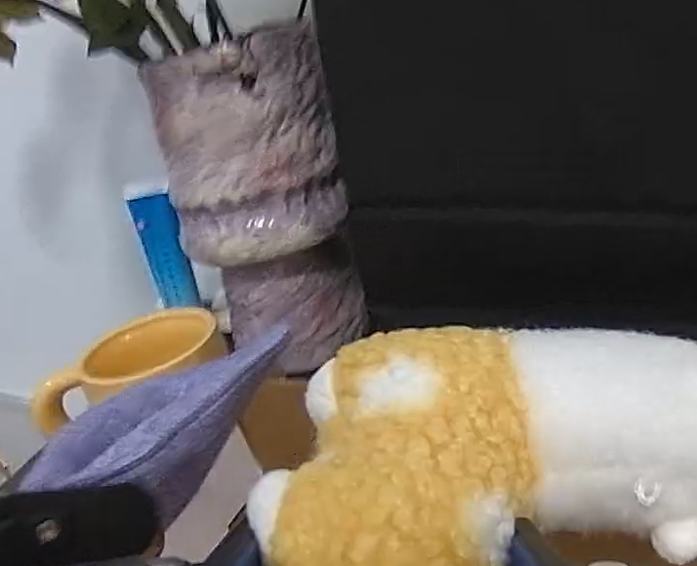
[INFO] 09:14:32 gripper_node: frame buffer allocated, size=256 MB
Order the surface at [687, 4] and the spot near [154, 427] by distance to the camera: which is closest? the spot near [154, 427]
depth from camera for the surface at [583, 306]
(Unit: cm) 37.7 cm
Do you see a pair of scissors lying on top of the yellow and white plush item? No
The surface at [121, 30] vs the surface at [461, 32], which is nearer the lens? the surface at [461, 32]
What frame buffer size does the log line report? The log line reports a frame buffer size of 256 MB.
Does the surface at [33, 307] or the surface at [642, 517] sit farther from the camera? the surface at [33, 307]
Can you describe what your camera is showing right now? A yellow and white plush item sits in front of me beside a purple fabric item, with a yellow mug, a blue box-like object and a textured purplish vase holding leafy stems behind them, next to a large dark panel.
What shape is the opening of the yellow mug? Round
